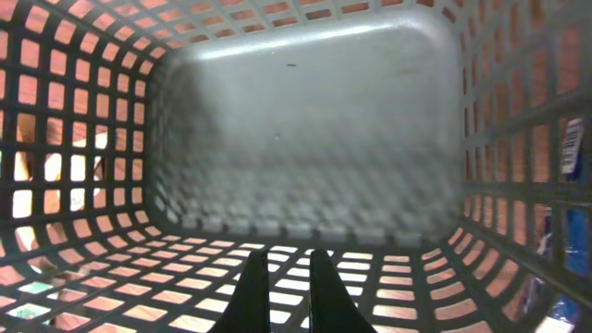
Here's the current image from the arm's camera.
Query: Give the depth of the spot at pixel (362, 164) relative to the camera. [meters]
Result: 0.247 m
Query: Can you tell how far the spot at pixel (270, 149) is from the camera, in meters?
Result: 0.273 m
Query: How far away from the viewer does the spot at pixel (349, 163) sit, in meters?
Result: 0.251 m
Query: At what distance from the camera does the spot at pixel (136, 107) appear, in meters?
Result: 0.330 m
